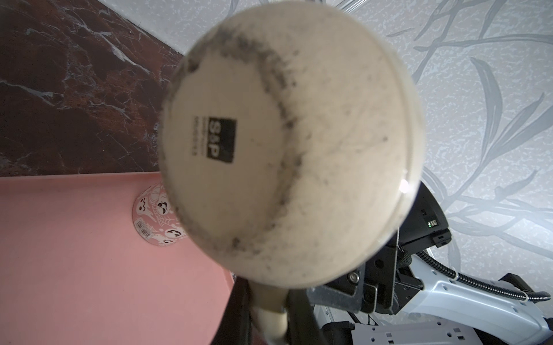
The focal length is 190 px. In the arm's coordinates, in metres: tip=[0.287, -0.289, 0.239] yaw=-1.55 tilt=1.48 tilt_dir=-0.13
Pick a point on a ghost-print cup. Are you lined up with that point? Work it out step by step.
Ghost-print cup: at (153, 221)
Going straight down, the gripper lands: below the picture
Offset right in the picture: about -0.004 m
Offset up in the picture: about 0.115 m
Picture right, in the arm's axes = (cos(yaw), sin(yaw)) = (cos(-1.55), sin(-1.55)) = (0.021, -1.000)
Picture up, in the arm's axes = (-sin(yaw), cos(yaw)) = (1.000, 0.021)
Move = offset right * picture right + offset up * picture up = -0.004 * (0.021, -1.000) + 0.115 * (1.000, 0.021) = (0.115, 0.006) m
Target = tip + move = (0.287, -0.289) + (0.115, 0.006) = (0.402, -0.283) m
Length of the move = sqrt(0.115^2 + 0.006^2) = 0.115 m
Lined up (within 0.02 m)? 0.115 >= 0.02, so no
